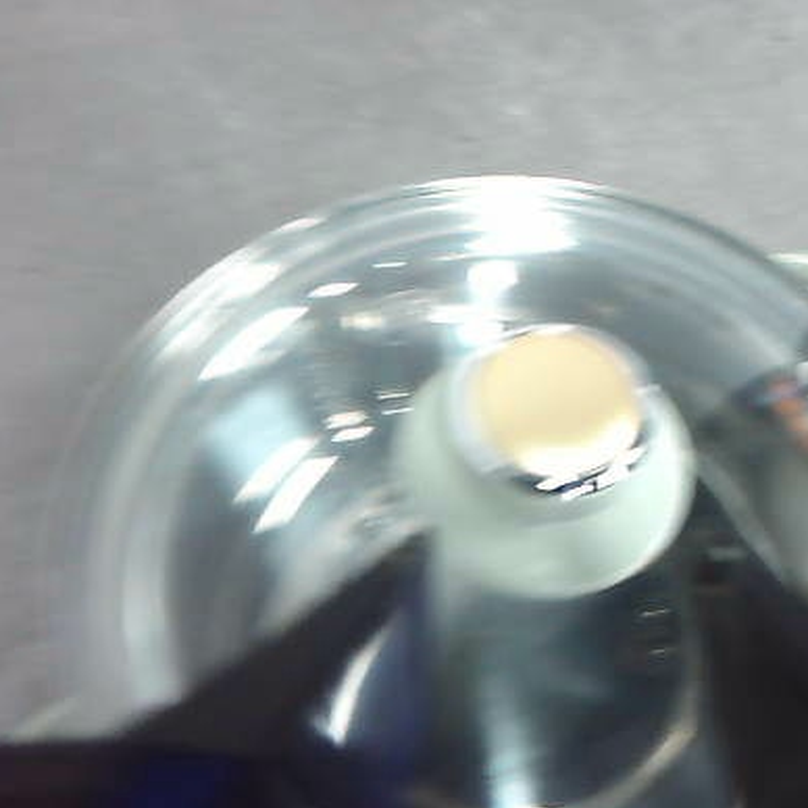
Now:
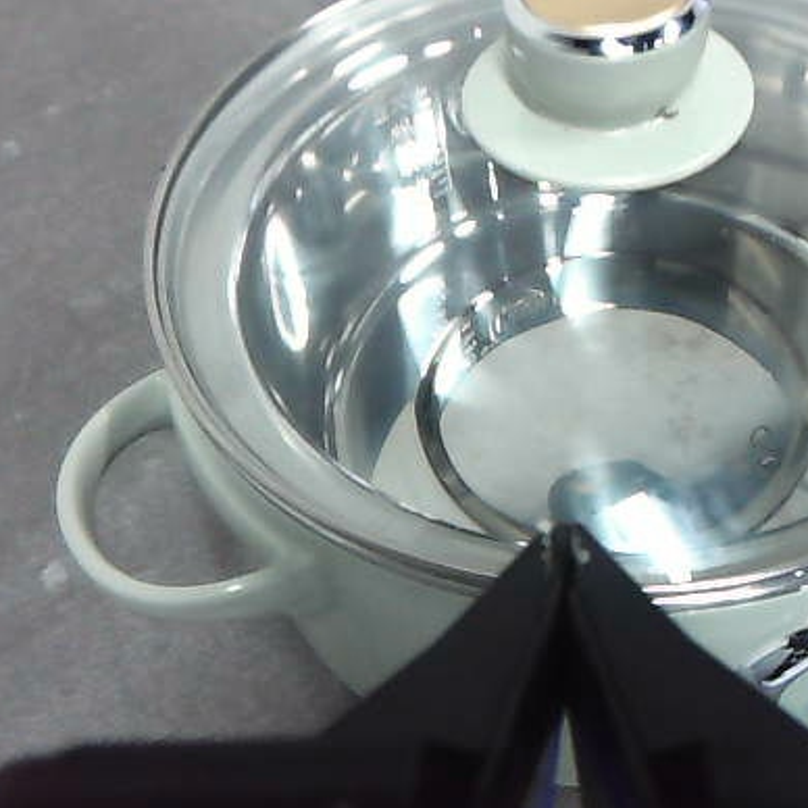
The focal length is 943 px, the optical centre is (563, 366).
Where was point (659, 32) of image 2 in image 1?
[607, 468]
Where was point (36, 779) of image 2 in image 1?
on the gripper
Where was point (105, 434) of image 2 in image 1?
out of view
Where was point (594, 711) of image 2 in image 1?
on the gripper
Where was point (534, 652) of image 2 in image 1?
on the gripper
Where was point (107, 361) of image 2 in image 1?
out of view
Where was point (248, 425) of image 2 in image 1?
out of view
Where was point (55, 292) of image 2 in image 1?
out of view
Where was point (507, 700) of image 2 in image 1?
on the gripper
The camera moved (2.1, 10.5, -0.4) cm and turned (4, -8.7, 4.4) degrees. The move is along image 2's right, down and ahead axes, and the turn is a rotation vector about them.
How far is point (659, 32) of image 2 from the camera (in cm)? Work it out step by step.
Same point in image 1: (607, 468)
Lens distortion: small
With the camera's turn undone = (607, 468) rotated by (-4, 8.7, -4.4) degrees = (764, 529)
Shift in y = 529 - 32 = 497 px
Pixels from centre = 529 - 366 = 163 px
Depth = (focal length * move down - pixels from centre * move ahead) / shift = (943 * 10.5 - 163 * (-0.4)) / 497 = (9901.5 - (-65.2)) / 497 = 9966.7 / 497 = 20.1 cm
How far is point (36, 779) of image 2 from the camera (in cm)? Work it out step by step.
Same point in image 1: it moves with the camera, so can't triangulate
Depth ~ 5.5 cm
